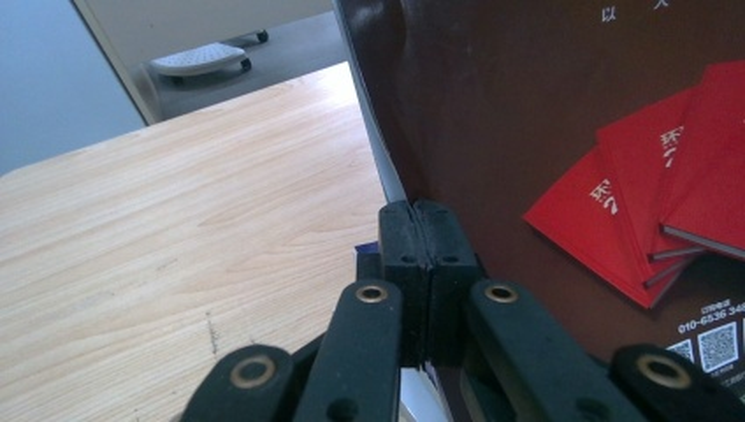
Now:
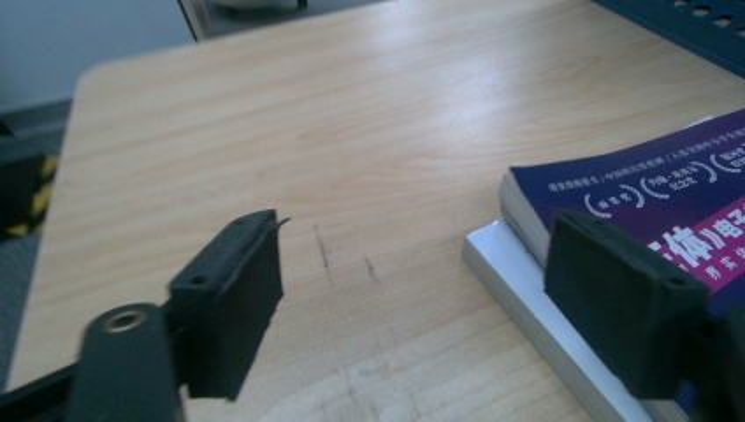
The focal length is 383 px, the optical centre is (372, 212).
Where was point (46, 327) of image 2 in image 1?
out of view
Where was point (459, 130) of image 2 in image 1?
[346, 201]
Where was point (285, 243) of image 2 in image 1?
[179, 334]
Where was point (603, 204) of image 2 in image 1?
hidden
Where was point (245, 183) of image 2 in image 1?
[145, 278]
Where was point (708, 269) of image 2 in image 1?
hidden
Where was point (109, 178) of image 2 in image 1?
[11, 289]
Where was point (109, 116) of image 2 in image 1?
[18, 224]
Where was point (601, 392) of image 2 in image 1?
out of view
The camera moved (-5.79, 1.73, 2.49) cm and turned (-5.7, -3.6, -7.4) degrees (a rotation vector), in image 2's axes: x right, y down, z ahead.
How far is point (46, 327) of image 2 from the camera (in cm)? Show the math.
Match in image 1: out of view, so can't triangulate
Depth ≈ 18.3 cm
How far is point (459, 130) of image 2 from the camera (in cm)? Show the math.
Match in image 1: (346, 201)
Lens distortion: small
Without the rotation = (346, 201) rotated by (5.7, 3.6, 7.4) degrees = (374, 161)
Shift in x = 374 - 459 = -85 px
Pixels from centre = 374 - 372 = 2 px
Depth = (focal length · move right - pixels from centre · move ahead) / shift = (383 · (-5.79) - 2 · 2.49) / (-85) = (-2217.57 - 4.98) / (-85) = -2222.55 / (-85) = 26.1 cm
